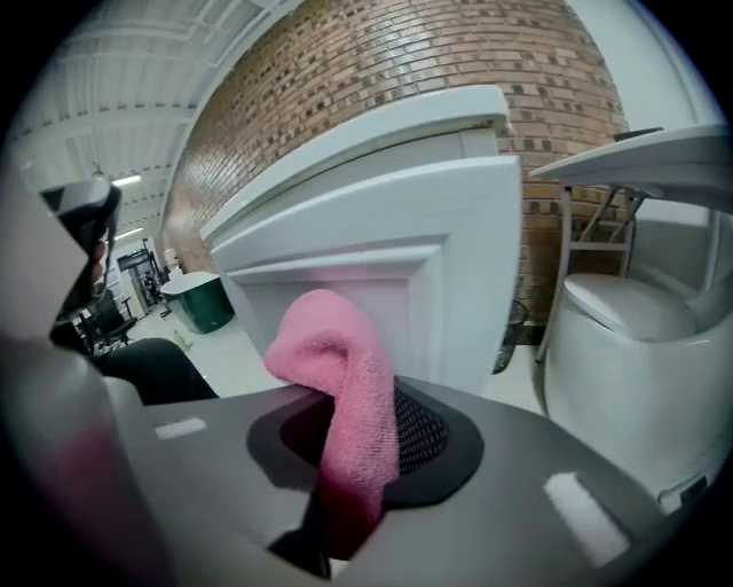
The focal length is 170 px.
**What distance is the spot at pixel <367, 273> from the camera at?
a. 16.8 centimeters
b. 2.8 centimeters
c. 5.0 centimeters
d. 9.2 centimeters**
d. 9.2 centimeters

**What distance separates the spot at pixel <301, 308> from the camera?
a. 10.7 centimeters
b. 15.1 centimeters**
a. 10.7 centimeters

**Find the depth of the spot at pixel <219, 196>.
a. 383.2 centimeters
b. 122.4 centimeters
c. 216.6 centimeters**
b. 122.4 centimeters

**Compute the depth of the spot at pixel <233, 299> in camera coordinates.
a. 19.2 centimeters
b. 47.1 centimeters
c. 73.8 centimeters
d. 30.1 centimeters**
a. 19.2 centimeters

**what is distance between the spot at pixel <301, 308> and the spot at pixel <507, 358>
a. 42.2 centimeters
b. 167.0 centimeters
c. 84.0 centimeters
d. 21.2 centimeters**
c. 84.0 centimeters

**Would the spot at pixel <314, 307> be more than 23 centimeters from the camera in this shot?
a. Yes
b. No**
b. No

